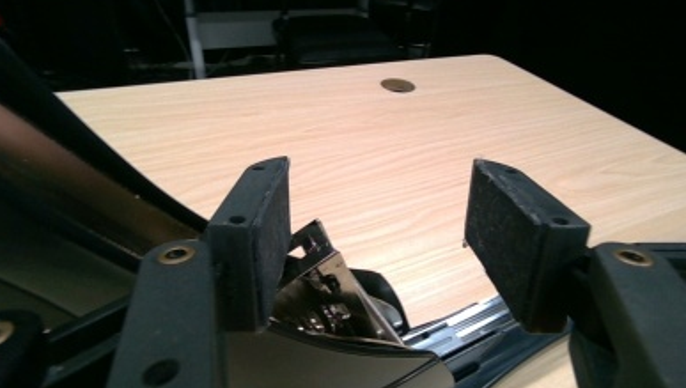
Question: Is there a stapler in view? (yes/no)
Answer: yes

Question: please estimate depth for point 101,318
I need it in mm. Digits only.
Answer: 68

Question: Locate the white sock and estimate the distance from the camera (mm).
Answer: not in view

